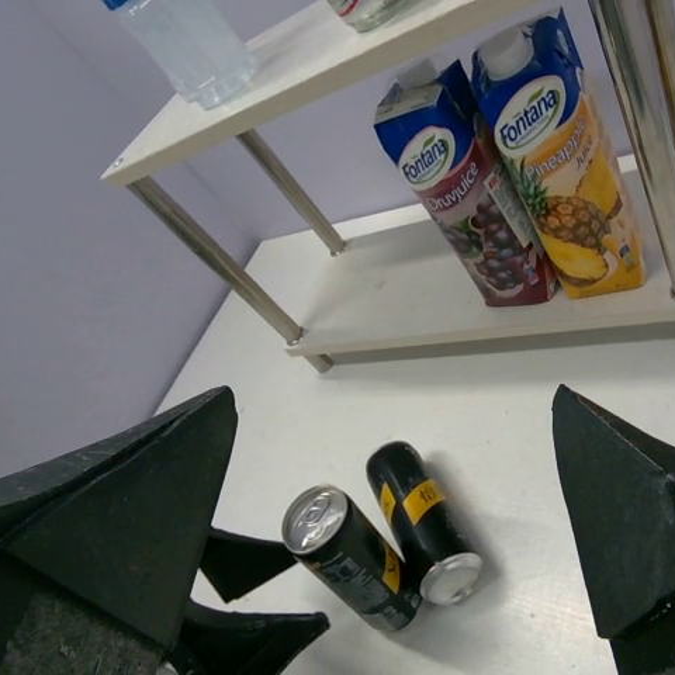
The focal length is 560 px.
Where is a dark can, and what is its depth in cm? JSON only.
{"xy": [442, 558], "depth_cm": 43.4}
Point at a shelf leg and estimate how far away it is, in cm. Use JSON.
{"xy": [156, 200], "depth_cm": 55.8}
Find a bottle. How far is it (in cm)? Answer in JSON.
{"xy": [207, 63], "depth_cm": 44.7}
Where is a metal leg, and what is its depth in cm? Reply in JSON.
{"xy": [634, 73], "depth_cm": 32.3}
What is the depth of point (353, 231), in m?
0.944
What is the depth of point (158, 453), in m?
0.105
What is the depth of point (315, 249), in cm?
97.4
